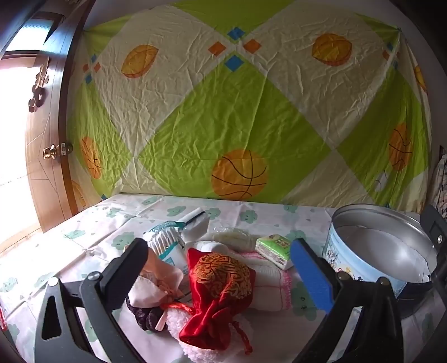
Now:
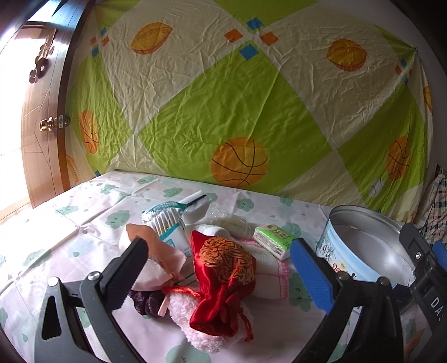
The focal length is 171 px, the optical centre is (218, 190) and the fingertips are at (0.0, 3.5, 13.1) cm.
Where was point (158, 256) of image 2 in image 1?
[157, 274]
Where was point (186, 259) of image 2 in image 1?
[184, 277]
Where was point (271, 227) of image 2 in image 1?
[272, 238]
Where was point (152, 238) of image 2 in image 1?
[152, 257]
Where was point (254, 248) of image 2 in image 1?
[256, 260]
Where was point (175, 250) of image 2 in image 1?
[174, 268]
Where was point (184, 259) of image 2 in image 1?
[182, 277]
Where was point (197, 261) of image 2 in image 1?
[192, 277]
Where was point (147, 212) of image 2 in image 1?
[147, 232]
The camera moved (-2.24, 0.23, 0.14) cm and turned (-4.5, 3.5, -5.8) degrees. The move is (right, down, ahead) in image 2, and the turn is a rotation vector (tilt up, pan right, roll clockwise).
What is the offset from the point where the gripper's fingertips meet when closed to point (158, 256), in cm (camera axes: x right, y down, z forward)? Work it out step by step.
Match in image 1: (157, 274)
Lens distortion: too large to triangulate
Estimated depth ~ 16.8 cm
Right of the camera ~ -6.5 cm
Down from the camera ~ 7.1 cm
From the fingertips = (right, down, depth) - fingertips = (-6.5, 7.1, 16.8) - (0.0, 3.5, 13.1) = (-6.5, 3.6, 3.7) cm
Would the fingertips close on that exact spot? no
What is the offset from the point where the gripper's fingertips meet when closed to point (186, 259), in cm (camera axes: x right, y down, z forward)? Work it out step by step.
Match in image 1: (184, 277)
Lens distortion: too large to triangulate
Estimated depth ~ 18.2 cm
Right of the camera ~ -3.7 cm
Down from the camera ~ 7.9 cm
From the fingertips = (right, down, depth) - fingertips = (-3.7, 7.9, 18.2) - (0.0, 3.5, 13.1) = (-3.7, 4.4, 5.1) cm
Would the fingertips close on that exact spot? no
